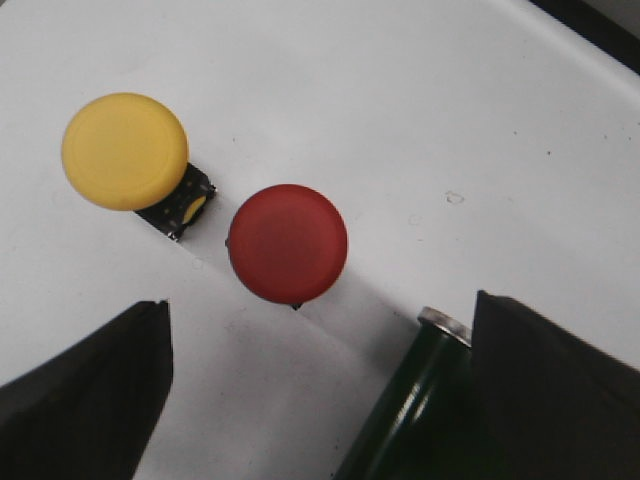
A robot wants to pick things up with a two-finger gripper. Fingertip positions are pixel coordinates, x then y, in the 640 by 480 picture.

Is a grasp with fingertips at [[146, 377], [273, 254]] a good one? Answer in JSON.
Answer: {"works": false, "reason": "finger_hits_object"}

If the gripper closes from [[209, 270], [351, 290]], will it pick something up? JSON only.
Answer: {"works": true}

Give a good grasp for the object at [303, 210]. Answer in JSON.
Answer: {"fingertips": [[207, 226], [362, 278]]}

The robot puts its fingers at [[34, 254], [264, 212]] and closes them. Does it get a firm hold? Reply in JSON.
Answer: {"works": false, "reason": "slips"}

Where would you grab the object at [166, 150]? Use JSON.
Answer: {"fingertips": [[75, 226], [212, 126]]}

